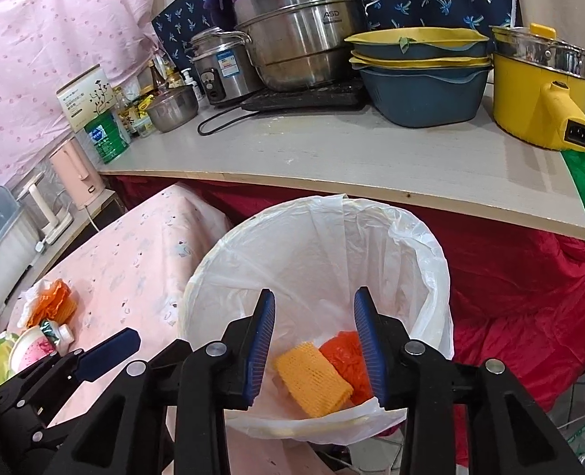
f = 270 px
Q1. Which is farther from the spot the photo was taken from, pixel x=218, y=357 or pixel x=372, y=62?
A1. Comparing pixel x=218, y=357 with pixel x=372, y=62, the object at greater depth is pixel x=372, y=62.

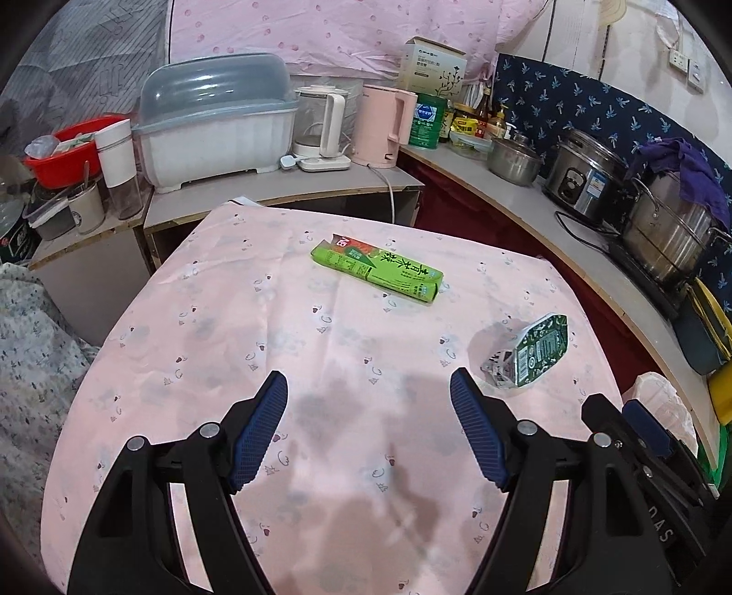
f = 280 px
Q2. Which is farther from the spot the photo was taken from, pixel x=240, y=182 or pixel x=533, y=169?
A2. Comparing pixel x=240, y=182 with pixel x=533, y=169, the object at greater depth is pixel x=533, y=169.

